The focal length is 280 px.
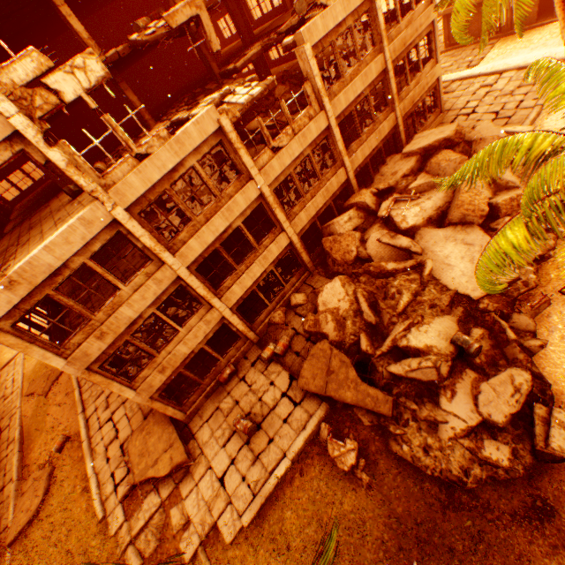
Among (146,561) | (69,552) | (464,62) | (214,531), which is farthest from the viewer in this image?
(464,62)

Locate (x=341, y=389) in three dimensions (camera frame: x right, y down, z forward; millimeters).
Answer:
(2223, 4061, 10695)

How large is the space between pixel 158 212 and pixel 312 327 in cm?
1032

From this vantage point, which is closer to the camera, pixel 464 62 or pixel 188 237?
pixel 188 237

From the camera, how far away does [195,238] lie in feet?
36.6

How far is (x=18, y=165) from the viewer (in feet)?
81.7

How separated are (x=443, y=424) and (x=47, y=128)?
1481 centimetres

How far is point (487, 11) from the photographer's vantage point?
1307 centimetres

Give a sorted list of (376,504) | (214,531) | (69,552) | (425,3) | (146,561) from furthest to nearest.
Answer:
(425,3) > (69,552) > (146,561) > (214,531) > (376,504)

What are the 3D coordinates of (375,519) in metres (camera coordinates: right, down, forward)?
(2.93, 7.46, 8.89)

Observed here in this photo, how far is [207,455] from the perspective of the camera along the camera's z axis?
12242 millimetres

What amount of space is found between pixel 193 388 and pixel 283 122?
14446 mm

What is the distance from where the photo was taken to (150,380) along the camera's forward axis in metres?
11.8

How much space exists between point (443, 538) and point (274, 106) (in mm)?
20146

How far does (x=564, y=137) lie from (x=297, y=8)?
11627 millimetres

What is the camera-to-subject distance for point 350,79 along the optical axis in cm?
1376

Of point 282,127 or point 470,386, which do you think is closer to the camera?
point 470,386

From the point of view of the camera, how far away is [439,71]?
1784 centimetres

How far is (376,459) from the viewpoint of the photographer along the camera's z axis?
9.80 meters

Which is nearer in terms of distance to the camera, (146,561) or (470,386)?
(470,386)

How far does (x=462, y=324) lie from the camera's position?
36.3 feet

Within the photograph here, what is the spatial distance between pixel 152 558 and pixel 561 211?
1712 centimetres

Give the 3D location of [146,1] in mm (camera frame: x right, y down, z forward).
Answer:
(-9294, -19284, 19375)
